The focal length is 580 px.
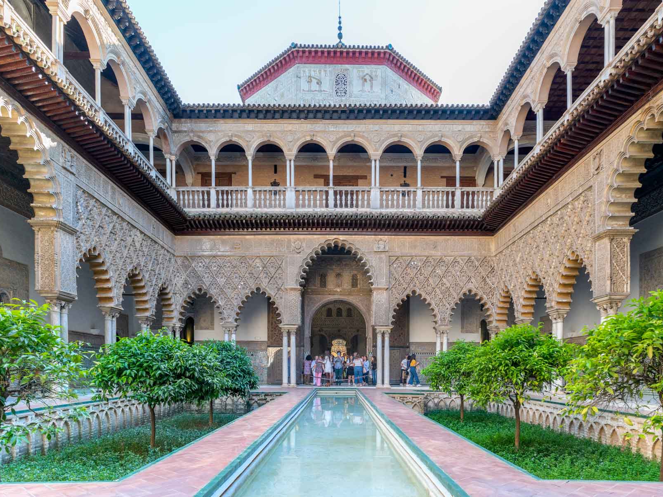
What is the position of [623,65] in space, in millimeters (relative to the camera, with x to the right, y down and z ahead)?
(3468, -2178, 6817)

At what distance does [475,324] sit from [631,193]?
339 inches

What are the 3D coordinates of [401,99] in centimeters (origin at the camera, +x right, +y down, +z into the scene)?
(220, -466, 1801)

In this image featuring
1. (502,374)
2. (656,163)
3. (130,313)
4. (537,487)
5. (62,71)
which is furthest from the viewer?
(130,313)

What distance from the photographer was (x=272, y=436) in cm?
644

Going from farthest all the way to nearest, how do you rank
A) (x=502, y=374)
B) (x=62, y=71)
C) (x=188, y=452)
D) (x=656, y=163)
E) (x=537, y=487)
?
(x=656, y=163) > (x=62, y=71) > (x=502, y=374) > (x=188, y=452) > (x=537, y=487)

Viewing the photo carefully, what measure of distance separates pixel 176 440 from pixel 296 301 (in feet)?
22.1

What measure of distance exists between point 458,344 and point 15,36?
7935 mm

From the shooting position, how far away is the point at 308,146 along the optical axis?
1590cm

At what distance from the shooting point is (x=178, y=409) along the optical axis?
11606mm

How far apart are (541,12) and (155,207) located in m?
8.52

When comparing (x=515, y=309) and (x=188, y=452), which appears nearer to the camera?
(x=188, y=452)

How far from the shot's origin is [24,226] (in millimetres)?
11140

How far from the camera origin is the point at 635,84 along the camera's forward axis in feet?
22.9

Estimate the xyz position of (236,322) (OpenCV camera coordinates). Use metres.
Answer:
(-2.37, 1.84, 14.35)

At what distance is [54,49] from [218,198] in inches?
272

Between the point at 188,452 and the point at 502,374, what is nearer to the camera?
the point at 188,452

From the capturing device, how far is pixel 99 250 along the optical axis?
979cm

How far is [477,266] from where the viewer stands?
14327 mm

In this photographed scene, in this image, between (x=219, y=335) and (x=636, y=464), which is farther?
(x=219, y=335)

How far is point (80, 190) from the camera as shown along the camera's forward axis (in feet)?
29.7

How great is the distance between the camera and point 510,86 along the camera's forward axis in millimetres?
12714

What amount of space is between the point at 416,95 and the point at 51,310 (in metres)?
13.7
